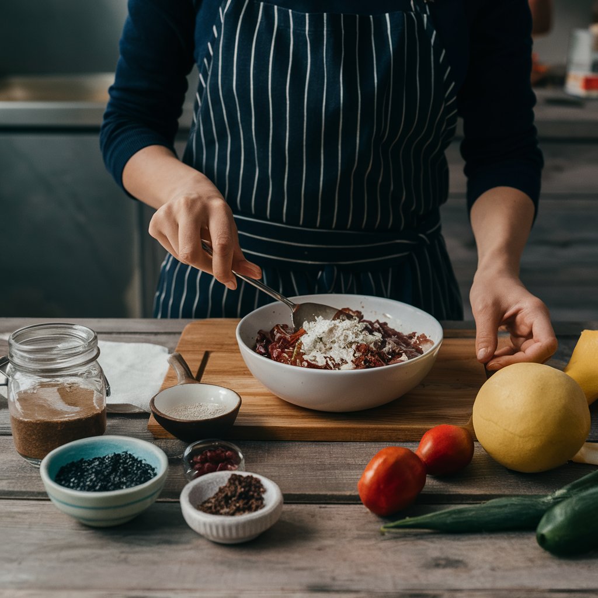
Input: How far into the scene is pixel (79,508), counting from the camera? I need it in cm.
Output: The depth is 91.8 cm.
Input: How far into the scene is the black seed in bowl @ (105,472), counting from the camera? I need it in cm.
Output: The depth is 94.9 cm.
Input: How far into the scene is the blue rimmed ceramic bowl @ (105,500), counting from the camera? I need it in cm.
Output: The depth is 91.4 cm.
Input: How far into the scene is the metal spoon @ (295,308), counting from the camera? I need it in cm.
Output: The depth is 128.0 cm.
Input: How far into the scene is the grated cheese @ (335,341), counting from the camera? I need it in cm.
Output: The depth is 115.4 cm.
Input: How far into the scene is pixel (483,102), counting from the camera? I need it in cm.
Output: The depth is 144.4 cm.
